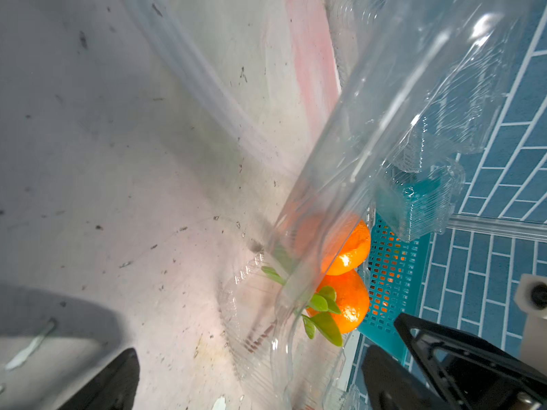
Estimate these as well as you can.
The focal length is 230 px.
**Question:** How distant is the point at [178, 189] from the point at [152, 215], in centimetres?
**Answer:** 1.7 centimetres

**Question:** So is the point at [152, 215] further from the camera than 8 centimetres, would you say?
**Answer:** Yes

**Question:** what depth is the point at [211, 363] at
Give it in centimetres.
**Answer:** 14.3 centimetres

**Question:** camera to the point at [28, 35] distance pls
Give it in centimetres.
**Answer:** 6.1 centimetres

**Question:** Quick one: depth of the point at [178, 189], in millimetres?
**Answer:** 108 millimetres

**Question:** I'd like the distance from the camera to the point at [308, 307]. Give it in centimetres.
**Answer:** 19.0 centimetres

